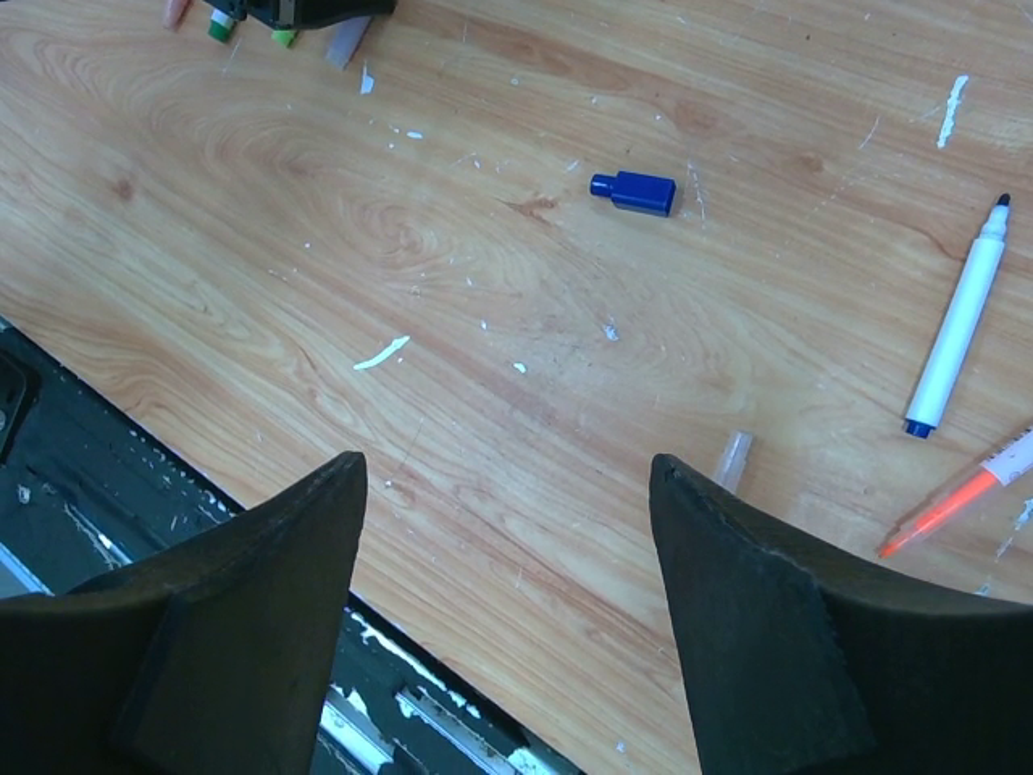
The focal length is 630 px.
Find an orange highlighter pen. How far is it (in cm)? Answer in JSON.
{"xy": [1012, 460], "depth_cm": 20.6}
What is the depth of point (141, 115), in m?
0.369
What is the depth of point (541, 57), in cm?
27.9
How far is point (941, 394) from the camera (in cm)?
21.3
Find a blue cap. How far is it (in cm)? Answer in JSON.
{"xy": [636, 192], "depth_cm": 25.1}
